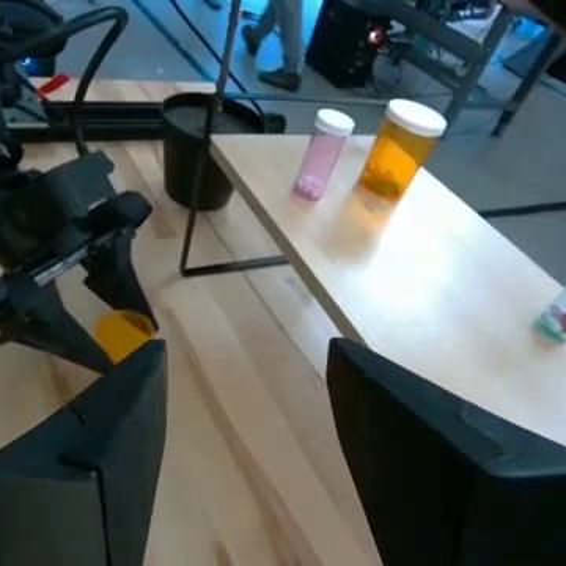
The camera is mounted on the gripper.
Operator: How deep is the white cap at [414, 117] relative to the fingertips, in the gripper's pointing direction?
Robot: 29.3 centimetres
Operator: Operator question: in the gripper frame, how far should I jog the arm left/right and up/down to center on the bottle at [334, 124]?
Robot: Right 7.2 centimetres; up 3.2 centimetres
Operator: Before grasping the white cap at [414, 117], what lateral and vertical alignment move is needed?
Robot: Right 13.7 centimetres; up 3.6 centimetres
